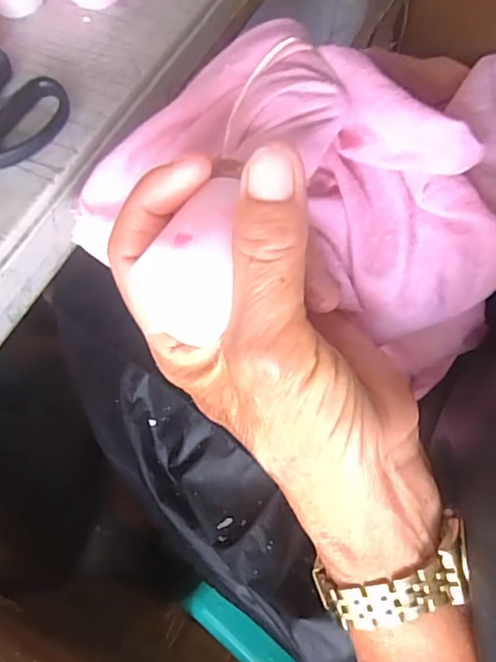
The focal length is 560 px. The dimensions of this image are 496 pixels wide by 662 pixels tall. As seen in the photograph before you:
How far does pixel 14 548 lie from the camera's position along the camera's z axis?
0.793m

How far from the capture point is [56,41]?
308 millimetres

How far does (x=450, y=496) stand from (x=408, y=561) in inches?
1.66

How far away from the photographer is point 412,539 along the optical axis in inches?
7.20

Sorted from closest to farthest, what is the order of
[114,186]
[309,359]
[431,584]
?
[309,359] → [431,584] → [114,186]

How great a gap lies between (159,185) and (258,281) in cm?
4.8

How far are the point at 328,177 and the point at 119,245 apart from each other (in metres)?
0.082

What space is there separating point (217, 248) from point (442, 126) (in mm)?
86

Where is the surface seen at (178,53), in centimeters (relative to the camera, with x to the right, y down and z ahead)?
(-4.1, -15.4, 32.2)

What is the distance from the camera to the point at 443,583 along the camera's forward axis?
183mm

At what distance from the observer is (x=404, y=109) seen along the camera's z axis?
0.195 meters

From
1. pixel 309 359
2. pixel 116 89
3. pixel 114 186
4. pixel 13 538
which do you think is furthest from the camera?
pixel 13 538

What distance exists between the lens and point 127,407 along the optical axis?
37.5cm

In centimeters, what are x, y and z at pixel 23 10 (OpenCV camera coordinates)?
(-12.8, -18.0, 31.4)

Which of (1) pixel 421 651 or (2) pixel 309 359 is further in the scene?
(1) pixel 421 651

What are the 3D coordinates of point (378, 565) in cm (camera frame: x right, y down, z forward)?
(4.1, 7.5, 18.0)

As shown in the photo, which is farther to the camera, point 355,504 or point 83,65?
point 83,65

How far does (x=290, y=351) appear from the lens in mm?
154

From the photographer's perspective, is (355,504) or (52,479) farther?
(52,479)

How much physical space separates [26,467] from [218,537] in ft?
2.031

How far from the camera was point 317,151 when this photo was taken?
19.5 centimetres

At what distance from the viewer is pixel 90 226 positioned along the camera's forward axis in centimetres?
25.3

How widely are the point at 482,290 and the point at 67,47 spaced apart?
0.811 feet
